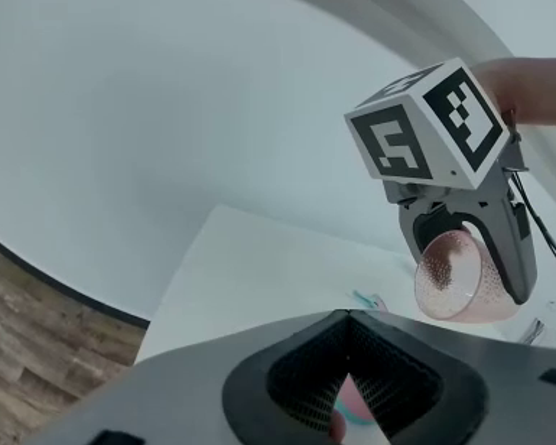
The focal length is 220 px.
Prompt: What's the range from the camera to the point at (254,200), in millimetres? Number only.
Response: 635

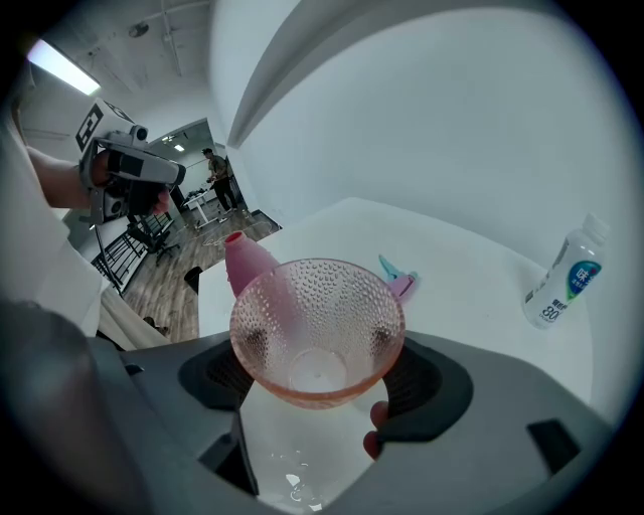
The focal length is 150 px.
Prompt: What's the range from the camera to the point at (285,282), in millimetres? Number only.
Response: 90

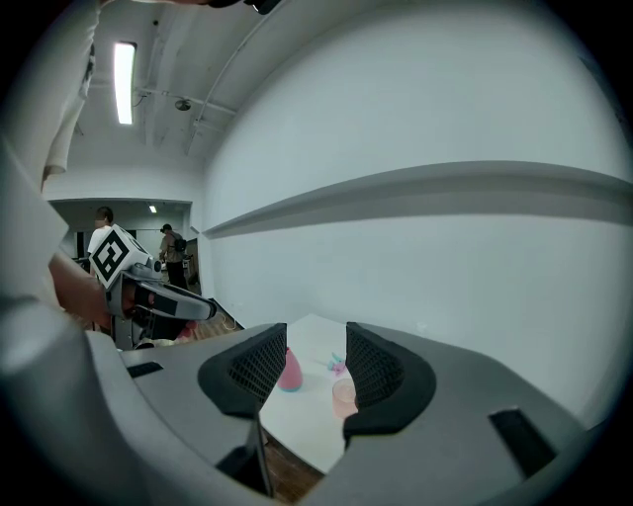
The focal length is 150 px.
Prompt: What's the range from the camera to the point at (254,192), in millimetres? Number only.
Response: 1135

